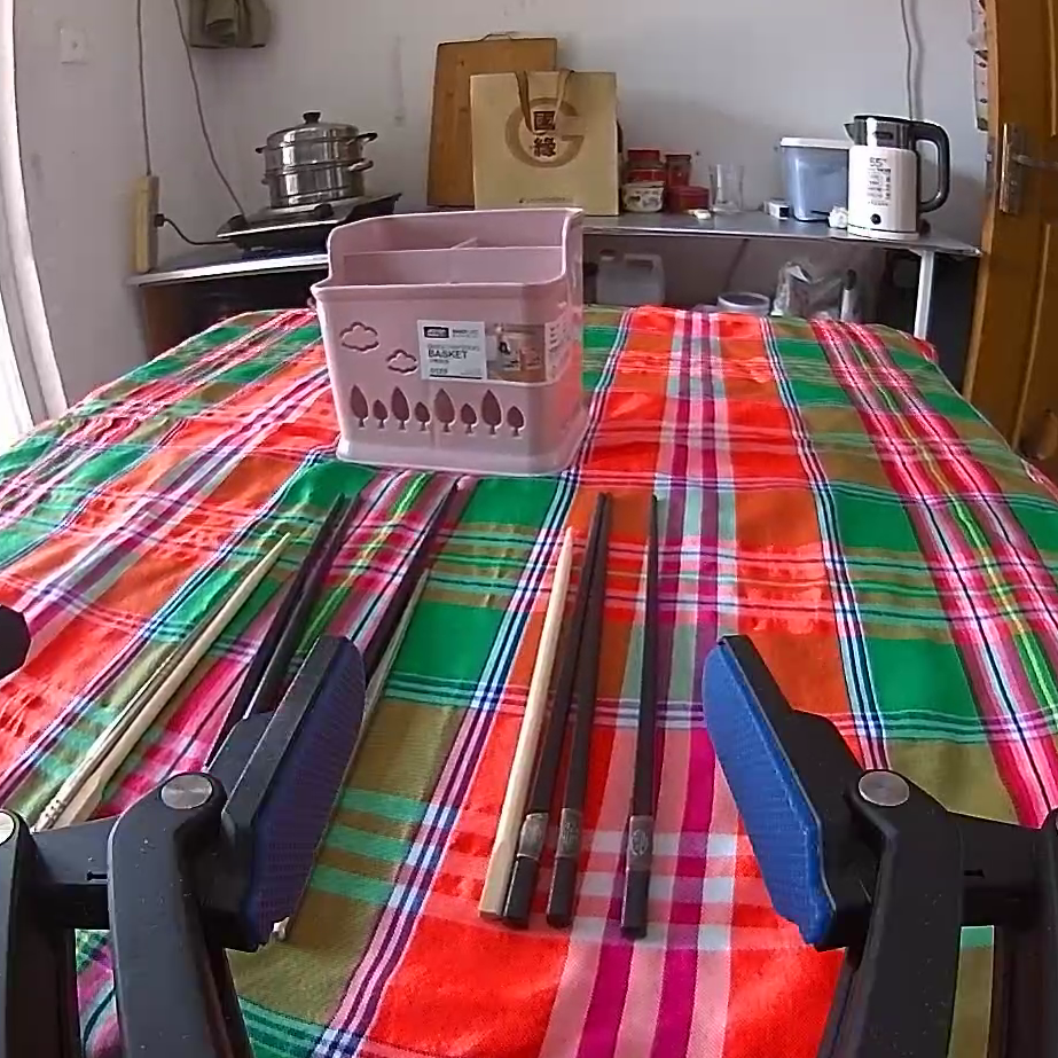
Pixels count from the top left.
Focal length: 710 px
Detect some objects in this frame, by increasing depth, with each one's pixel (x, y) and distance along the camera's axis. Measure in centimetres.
dark brown chopstick: [561, 906]; 16.6 cm
light wooden chopstick: [492, 902]; 16.9 cm
dark brown chopstick: [639, 839]; 18.5 cm
light wooden chopstick: [72, 804]; 18.8 cm
dark brown chopstick: [570, 674]; 25.3 cm
dark brown chopstick: [451, 503]; 37.3 cm
pink plastic basket: [452, 341]; 37.8 cm
white electric kettle: [885, 201]; 112.2 cm
clear plastic container: [814, 170]; 133.6 cm
brown paper bag: [548, 138]; 137.3 cm
clear plastic container: [726, 187]; 148.0 cm
wooden cutting board: [449, 179]; 165.4 cm

